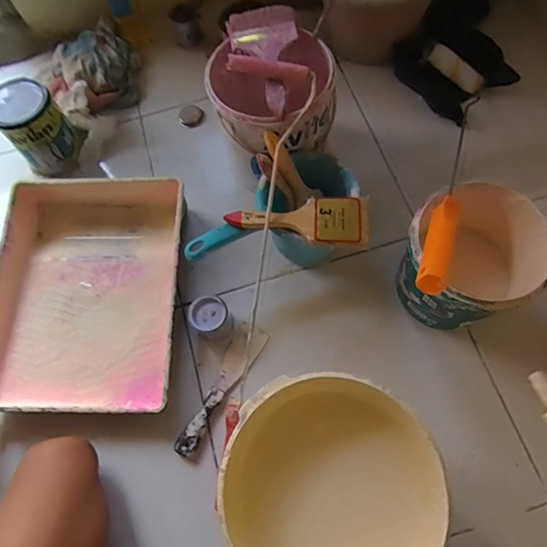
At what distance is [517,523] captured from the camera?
0.547 metres

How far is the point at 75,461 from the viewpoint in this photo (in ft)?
1.699

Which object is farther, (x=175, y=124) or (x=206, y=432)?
(x=175, y=124)

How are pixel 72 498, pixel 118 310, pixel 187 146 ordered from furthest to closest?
pixel 187 146 > pixel 118 310 > pixel 72 498

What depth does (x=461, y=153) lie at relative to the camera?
23.84 inches

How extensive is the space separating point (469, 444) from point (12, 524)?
561mm

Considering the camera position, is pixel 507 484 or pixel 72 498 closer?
pixel 72 498

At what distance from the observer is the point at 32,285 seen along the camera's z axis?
692mm

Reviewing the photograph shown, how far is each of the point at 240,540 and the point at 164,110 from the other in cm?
76.4

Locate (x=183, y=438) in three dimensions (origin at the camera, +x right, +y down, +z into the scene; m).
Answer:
(-0.125, 0.231, 0.594)

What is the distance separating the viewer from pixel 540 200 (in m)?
0.708

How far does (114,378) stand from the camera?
24.63 inches

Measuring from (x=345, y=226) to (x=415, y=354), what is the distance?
23.1 cm

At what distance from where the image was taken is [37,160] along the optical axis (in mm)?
759

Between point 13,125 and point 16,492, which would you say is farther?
point 13,125

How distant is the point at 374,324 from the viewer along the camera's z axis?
0.671 m

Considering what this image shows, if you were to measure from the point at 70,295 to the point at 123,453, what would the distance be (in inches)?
10.20

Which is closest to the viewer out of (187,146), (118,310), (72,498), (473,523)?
(72,498)

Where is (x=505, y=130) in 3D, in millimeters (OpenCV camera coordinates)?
(412, -253, 753)

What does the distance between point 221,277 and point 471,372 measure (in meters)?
0.408

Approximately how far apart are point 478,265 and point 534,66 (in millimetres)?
413

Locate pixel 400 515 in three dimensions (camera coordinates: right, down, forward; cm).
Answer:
(12.3, 23.3, 41.0)

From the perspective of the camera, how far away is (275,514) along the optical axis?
0.458 m
